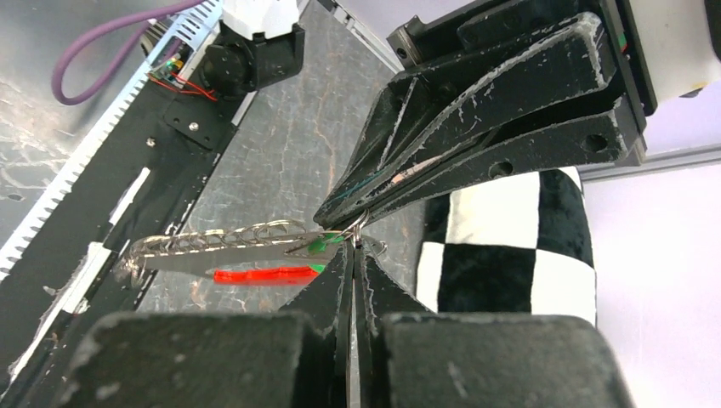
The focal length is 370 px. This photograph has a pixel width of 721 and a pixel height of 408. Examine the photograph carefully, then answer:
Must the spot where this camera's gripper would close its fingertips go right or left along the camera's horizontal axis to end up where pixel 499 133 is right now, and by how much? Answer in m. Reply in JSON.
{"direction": "right", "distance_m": 0.056}

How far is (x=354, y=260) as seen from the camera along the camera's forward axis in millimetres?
119

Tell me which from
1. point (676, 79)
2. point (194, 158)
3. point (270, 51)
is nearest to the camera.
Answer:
point (676, 79)

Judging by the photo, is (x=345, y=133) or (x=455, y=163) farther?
(x=345, y=133)

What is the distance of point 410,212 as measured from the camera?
67.4cm

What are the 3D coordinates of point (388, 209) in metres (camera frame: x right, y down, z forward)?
(0.013, 0.002, 0.158)

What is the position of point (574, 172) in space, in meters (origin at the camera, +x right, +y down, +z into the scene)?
(0.403, -0.062, 0.683)

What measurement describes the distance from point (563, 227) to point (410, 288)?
0.892ft

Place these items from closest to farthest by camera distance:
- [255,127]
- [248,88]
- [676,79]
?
1. [676,79]
2. [248,88]
3. [255,127]

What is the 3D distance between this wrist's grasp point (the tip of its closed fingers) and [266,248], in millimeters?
45

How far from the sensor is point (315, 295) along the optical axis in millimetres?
89

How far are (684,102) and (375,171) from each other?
2.505ft

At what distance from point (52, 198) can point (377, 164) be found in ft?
1.240

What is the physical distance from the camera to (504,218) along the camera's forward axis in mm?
591

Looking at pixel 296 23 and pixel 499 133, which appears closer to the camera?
pixel 499 133

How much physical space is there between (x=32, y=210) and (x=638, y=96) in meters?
0.479

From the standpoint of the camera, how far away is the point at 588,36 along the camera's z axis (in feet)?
0.341

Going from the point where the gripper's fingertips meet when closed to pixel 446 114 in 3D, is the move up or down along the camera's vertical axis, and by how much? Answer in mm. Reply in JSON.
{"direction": "up", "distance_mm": 50}

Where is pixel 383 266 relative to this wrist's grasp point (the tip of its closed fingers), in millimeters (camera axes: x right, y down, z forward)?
(44, 87, 473)

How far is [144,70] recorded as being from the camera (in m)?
0.433

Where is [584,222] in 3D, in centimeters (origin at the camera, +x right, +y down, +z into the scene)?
(39.5, 3.0, 63.8)

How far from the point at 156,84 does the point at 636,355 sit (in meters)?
0.875

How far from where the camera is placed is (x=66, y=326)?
364mm

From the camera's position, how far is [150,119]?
0.428 meters

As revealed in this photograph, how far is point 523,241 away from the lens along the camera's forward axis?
575 mm

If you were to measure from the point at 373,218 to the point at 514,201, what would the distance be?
1.633ft

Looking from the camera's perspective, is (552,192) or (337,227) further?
(552,192)
